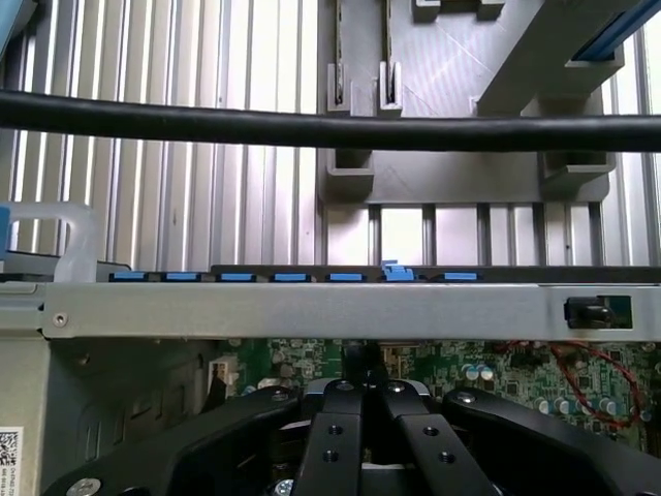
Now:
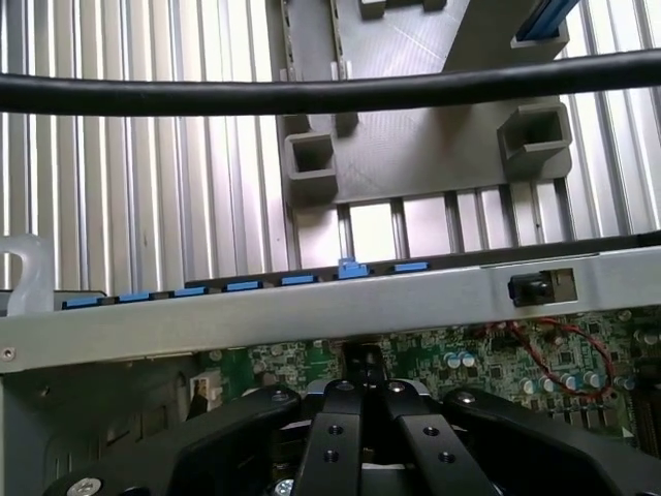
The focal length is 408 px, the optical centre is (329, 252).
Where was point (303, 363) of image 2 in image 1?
[320, 358]
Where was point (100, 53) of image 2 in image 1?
[148, 28]
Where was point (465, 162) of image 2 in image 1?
[502, 176]
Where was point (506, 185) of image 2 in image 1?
[540, 203]
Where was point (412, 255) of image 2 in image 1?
[441, 262]
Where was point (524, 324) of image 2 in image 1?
[545, 344]
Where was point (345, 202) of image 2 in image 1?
[378, 202]
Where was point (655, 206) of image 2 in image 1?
out of view
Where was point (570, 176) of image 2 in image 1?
[606, 201]
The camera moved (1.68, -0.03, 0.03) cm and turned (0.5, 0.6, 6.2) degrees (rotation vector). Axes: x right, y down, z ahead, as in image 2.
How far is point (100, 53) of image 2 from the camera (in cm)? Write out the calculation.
In image 1: (148, 28)
Lens distortion: small
With the camera's turn undone = (148, 28) rotated by (-0.5, -0.6, -6.2) degrees = (121, 53)
Disparity in x = 121 - 100 = 21 px
Pixels from centre = 121 - 329 = -208 px
Depth = (focal length · move right - pixels from centre · move ahead) / disparity = (408 · 1.68 - (-208) · 0.03) / 21 = (685.44 - (-6.24)) / 21 = 691.68 / 21 = 32.9 cm
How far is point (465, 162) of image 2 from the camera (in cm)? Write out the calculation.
In image 1: (502, 176)
Lens distortion: small
With the camera's turn undone = (502, 176) rotated by (-0.5, -0.6, -6.2) degrees = (488, 162)
Disparity in x = 488 - 465 = 23 px
Pixels from centre = 488 - 329 = 159 px
Depth = (focal length · move right - pixels from centre · move ahead) / disparity = (408 · 1.68 - 159 · 0.03) / 23 = (685.44 - 4.77) / 23 = 680.67 / 23 = 29.6 cm
